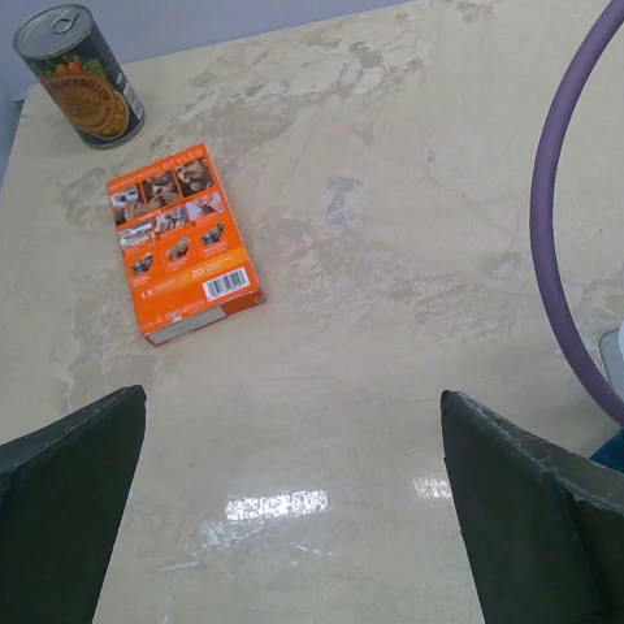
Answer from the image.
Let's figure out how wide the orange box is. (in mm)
About 98 millimeters across.
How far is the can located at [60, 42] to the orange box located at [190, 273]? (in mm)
Approximately 242 millimeters.
